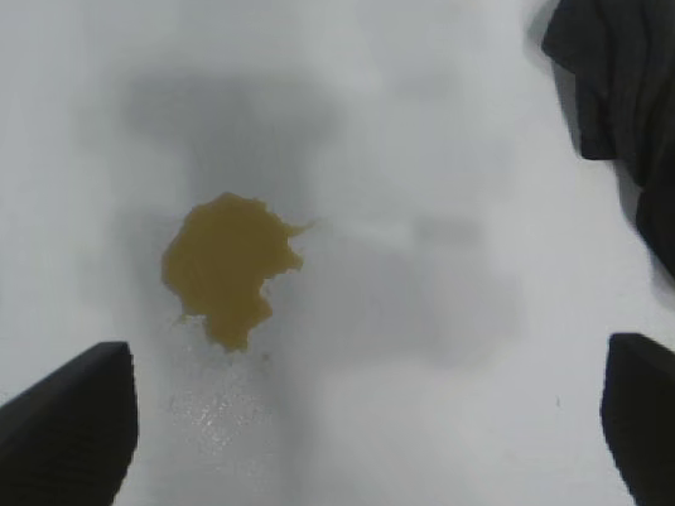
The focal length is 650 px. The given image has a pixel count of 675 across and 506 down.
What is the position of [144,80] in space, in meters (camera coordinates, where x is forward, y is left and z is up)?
(0.294, 0.088, 0.079)

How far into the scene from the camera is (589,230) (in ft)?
0.756

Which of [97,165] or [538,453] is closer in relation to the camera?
[538,453]

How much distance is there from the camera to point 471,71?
0.804 feet

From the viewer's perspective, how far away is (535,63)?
237 millimetres

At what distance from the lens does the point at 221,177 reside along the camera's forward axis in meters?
0.281

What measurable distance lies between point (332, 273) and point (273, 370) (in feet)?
0.157

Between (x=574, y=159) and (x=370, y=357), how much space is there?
0.354 feet

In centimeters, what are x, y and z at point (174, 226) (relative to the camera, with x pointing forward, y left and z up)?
(28.8, 7.2, 1.2)

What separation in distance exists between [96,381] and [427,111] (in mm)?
178

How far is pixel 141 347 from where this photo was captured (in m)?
0.293

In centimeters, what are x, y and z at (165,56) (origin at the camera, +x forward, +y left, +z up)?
(29.1, 7.7, 8.9)

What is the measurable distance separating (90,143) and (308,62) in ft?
0.368

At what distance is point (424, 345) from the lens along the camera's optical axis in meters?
0.250

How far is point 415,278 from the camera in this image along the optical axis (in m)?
0.252

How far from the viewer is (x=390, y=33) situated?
0.840 feet

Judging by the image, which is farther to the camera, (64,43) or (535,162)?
(64,43)

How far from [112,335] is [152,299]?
0.025 meters

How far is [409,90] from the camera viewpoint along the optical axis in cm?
25.3

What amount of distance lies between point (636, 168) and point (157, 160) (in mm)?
197

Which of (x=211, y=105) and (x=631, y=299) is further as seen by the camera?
(x=211, y=105)
